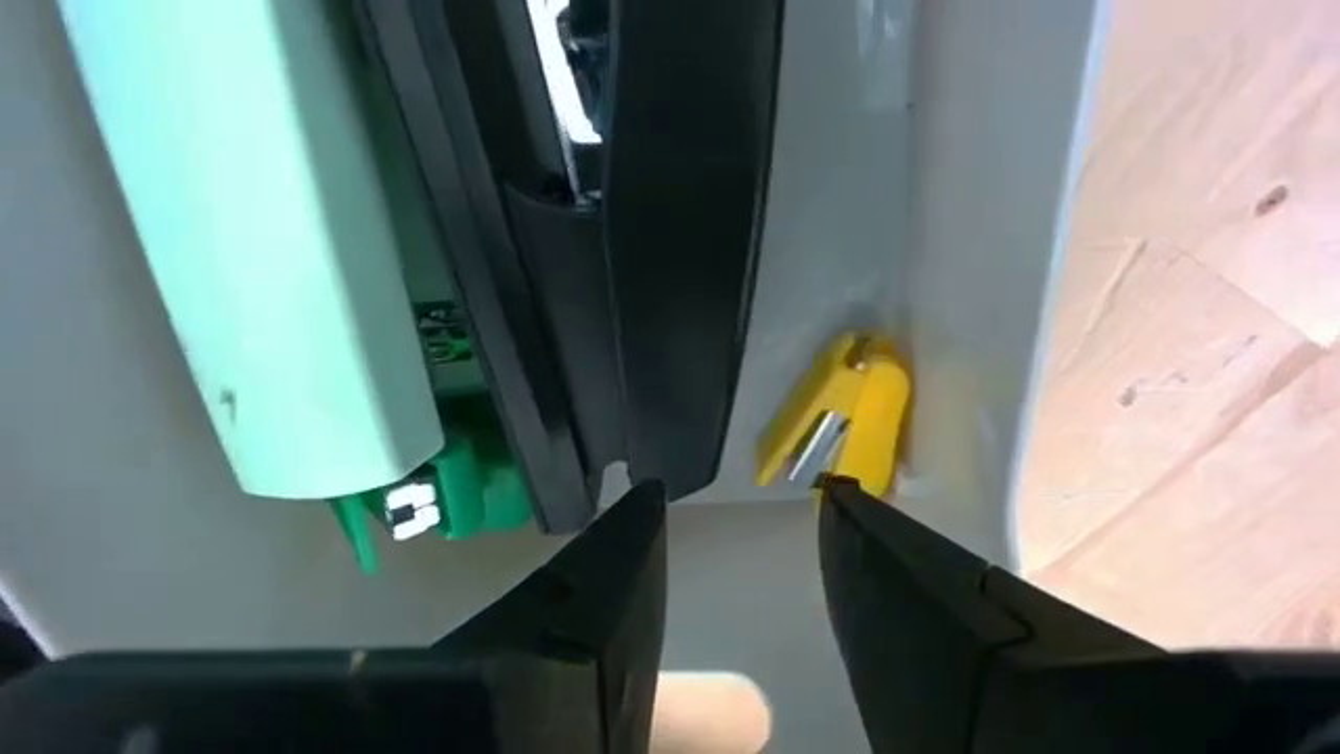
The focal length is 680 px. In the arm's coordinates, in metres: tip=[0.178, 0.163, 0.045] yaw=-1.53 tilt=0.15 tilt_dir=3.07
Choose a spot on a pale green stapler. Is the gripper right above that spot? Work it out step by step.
Pale green stapler: pixel (262, 275)
Where the gripper would land: (732, 446)
Error right in the image ~ -0.065 m
Error up in the image ~ 0.040 m
Image right, in the arm's axes = (cos(yaw), sin(yaw)) = (cos(-1.53), sin(-1.53)) = (0.041, -0.999)
Image up, in the arm's axes = (-sin(yaw), cos(yaw)) = (0.999, 0.041)
Move = error right * image right + error up * image up = -0.065 * (0.041, -0.999) + 0.040 * (0.999, 0.041) = (0.037, 0.067) m
Target = tip + move = (0.178, 0.163) + (0.037, 0.067) = (0.215, 0.230) m
Distance to move = sqrt(0.037**2 + 0.067**2) = 0.077 m
Lined up (within 0.02 m)? 0.077 >= 0.02, so no
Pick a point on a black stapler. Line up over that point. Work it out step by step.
Black stapler: pixel (660, 233)
Where the gripper would land: (732, 446)
Error right in the image ~ -0.012 m
Error up in the image ~ 0.041 m
Image right, in the arm's axes = (cos(yaw), sin(yaw)) = (cos(-1.53), sin(-1.53)) = (0.041, -0.999)
Image up, in the arm's axes = (-sin(yaw), cos(yaw)) = (0.999, 0.041)
Move = error right * image right + error up * image up = -0.012 * (0.041, -0.999) + 0.041 * (0.999, 0.041) = (0.040, 0.014) m
Target = tip + move = (0.178, 0.163) + (0.040, 0.014) = (0.218, 0.177) m
Distance to move = sqrt(0.040**2 + 0.014**2) = 0.042 m
Lined up before moving (within 0.02 m)? 0.042 >= 0.02, so no
